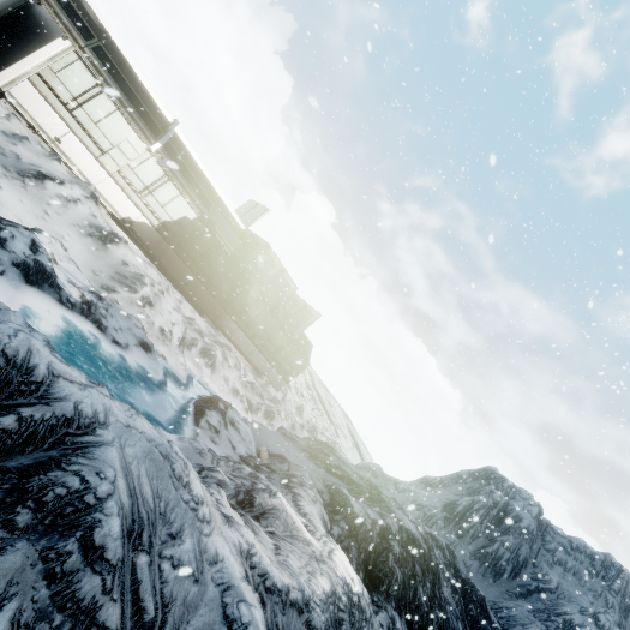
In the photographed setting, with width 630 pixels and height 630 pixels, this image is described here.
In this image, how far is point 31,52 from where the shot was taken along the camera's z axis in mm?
12027

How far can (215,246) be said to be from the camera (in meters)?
17.6

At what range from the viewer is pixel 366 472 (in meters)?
32.5

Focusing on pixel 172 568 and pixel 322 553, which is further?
pixel 322 553

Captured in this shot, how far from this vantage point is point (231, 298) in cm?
1906

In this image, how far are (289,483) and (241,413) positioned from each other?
679 centimetres

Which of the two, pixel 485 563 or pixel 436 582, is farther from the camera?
pixel 485 563

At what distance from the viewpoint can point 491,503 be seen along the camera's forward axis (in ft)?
97.3

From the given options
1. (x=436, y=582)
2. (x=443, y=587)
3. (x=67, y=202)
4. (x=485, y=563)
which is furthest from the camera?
(x=485, y=563)

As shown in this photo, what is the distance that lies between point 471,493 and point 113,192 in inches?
1329

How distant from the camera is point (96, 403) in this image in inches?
110

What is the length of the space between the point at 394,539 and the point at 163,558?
10.9m

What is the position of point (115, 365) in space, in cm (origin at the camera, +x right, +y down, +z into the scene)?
(-424, 105, 819)

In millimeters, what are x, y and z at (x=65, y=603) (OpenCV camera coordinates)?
(-1204, 1381, 1904)

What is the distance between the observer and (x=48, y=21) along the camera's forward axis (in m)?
11.9

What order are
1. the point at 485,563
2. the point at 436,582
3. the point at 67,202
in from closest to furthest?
1. the point at 67,202
2. the point at 436,582
3. the point at 485,563

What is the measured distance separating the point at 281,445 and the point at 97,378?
10.1m

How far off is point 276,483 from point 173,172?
12987 millimetres

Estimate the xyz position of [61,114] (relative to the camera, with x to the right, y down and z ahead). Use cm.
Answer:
(-875, -694, 1294)

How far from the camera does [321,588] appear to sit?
424 centimetres

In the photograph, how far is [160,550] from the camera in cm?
254

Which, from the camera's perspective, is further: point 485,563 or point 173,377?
point 485,563

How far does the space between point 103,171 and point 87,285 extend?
7.17 m
